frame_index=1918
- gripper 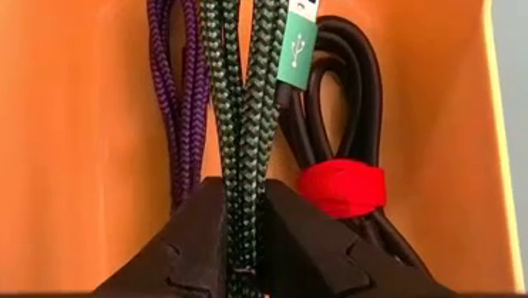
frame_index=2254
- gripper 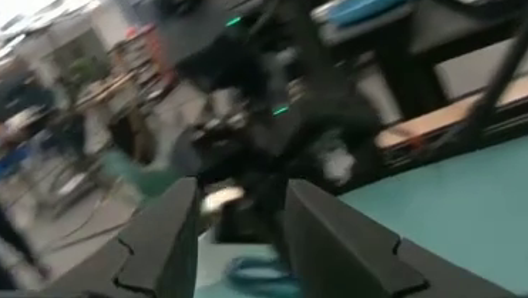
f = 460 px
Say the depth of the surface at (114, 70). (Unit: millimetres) 4811
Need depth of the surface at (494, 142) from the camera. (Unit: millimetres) 673
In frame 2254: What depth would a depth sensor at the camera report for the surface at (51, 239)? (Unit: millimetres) 3619
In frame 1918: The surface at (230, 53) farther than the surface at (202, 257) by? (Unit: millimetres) 34
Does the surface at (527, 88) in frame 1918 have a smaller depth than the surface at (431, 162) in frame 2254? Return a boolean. True
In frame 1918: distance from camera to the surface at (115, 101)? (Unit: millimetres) 169
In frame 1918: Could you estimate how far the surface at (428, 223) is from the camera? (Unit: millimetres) 181
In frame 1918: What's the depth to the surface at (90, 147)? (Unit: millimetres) 164
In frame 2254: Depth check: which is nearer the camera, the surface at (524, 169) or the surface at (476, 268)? surface at (476, 268)
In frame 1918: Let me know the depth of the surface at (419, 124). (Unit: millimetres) 182
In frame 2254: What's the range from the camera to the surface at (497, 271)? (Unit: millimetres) 480
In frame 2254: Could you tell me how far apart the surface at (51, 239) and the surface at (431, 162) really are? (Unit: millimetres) 3596
